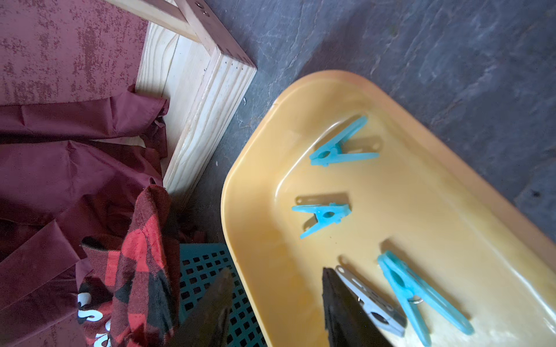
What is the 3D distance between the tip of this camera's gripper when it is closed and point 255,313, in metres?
0.08

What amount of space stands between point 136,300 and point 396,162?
0.797ft

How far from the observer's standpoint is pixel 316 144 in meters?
0.18

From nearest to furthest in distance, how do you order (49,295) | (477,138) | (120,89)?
(477,138)
(49,295)
(120,89)

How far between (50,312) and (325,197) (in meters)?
0.40

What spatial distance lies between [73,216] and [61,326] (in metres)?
0.61

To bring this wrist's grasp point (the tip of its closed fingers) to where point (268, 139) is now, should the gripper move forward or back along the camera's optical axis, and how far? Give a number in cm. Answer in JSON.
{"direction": "forward", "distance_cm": 6.2}

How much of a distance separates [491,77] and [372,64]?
0.07 metres

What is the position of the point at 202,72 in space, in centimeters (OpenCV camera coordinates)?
(-11.8, -14.9, 31.8)

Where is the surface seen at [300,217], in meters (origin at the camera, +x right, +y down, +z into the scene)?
(0.027, 0.045, 0.199)

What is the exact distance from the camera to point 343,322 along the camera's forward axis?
0.07 metres

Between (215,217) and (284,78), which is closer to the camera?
(284,78)

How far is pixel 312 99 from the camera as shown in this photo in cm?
13.5

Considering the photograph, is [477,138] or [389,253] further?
[389,253]

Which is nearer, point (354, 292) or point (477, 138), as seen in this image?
point (477, 138)

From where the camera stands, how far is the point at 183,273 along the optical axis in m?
0.21

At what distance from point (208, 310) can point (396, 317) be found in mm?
139

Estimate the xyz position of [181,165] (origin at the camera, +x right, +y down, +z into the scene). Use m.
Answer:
(-0.140, -0.005, 0.293)

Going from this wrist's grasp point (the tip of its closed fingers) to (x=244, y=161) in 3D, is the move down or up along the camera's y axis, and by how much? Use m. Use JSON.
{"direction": "up", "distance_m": 0.057}

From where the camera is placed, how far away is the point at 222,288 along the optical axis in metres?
0.08

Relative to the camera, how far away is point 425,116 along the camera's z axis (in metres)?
0.13

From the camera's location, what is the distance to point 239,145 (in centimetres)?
26.9

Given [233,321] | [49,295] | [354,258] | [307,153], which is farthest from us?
[49,295]

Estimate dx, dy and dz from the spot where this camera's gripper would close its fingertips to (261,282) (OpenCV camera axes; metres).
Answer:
(-0.012, 0.041, 0.074)

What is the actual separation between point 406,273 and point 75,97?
0.60m

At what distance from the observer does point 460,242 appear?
0.12 metres

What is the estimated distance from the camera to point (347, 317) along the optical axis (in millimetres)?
71
